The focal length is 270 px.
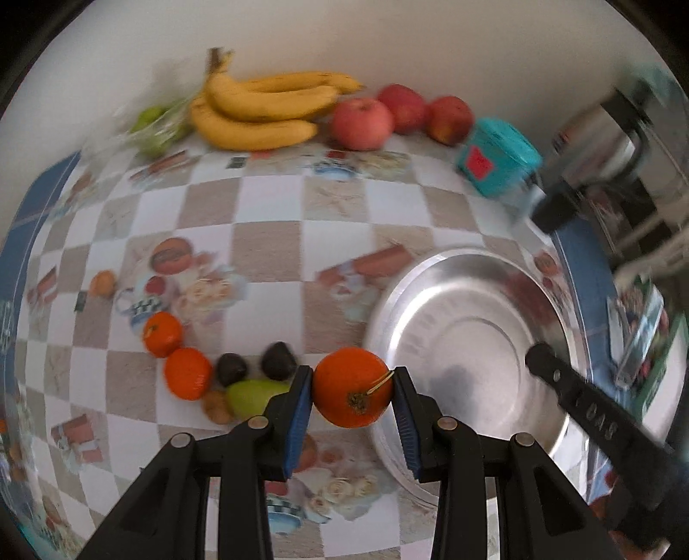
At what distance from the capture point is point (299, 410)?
84mm

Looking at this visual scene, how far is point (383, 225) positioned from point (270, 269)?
119mm

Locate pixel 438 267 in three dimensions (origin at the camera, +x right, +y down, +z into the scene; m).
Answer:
(0.078, -0.031, 0.220)

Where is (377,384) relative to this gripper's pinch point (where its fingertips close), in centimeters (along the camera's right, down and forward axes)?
(1.1, -0.4, -3.3)

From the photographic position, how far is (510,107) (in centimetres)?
31.7

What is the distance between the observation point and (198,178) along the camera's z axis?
24.4 centimetres

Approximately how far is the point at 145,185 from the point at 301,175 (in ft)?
0.671

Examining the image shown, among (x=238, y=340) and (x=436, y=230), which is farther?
(x=436, y=230)

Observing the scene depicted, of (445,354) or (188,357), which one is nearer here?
(188,357)

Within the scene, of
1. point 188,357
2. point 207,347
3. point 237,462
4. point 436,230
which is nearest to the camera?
point 237,462

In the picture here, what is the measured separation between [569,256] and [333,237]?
367 millimetres

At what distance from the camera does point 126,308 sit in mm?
190

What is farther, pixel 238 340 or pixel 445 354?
pixel 445 354

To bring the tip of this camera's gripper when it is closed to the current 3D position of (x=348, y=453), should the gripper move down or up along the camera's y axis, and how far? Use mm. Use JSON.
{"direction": "down", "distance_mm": 84}

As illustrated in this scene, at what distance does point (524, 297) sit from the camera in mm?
240

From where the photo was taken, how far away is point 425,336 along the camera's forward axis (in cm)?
22.5

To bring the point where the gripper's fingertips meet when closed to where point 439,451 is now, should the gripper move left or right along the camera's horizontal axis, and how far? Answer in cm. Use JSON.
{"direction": "right", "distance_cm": 2.7}

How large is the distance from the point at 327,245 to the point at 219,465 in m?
0.206

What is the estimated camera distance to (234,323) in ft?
0.674

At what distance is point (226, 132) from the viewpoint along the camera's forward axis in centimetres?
23.9

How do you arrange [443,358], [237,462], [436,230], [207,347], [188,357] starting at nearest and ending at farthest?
[237,462]
[188,357]
[207,347]
[443,358]
[436,230]

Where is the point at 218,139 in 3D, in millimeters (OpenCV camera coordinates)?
(-156, -195, 244)

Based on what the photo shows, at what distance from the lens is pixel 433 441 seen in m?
0.069

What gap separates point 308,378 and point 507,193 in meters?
0.386

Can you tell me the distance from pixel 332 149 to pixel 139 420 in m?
0.358

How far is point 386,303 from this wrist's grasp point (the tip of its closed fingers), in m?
0.079

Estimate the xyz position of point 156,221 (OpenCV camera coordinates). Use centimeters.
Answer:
(-20.9, -8.9, 22.1)
